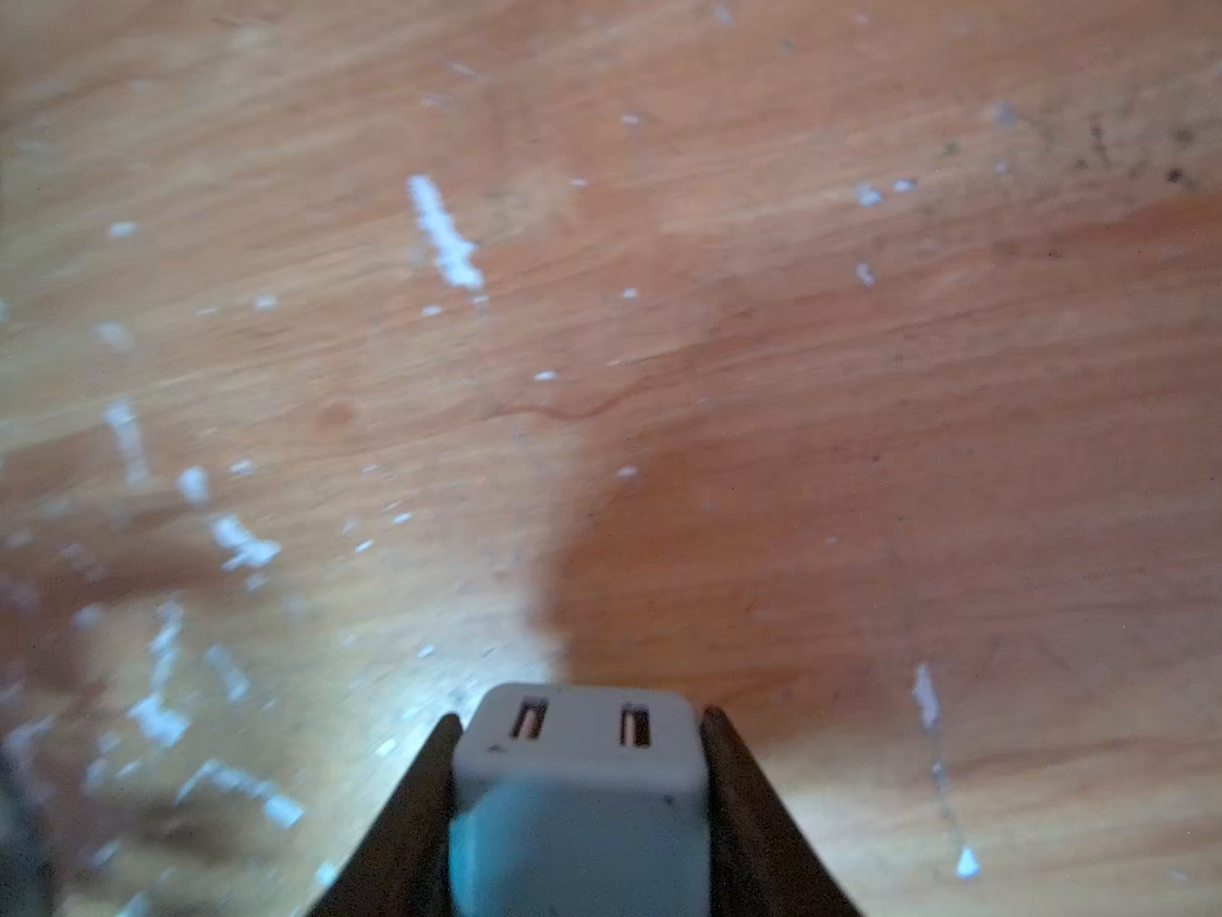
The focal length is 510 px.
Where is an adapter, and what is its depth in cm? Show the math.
Position in the image: (581, 835)
Edge pixels: (454, 800), (706, 800)
Span in pixels = 706 - 454 = 252 px
True span ~ 3.6 cm
Depth = focal length * true span / span in pixels = 510 * 3.6 / 252 = 7.3 cm
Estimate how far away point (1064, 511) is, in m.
0.100
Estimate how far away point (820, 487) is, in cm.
10.8
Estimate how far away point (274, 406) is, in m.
0.131
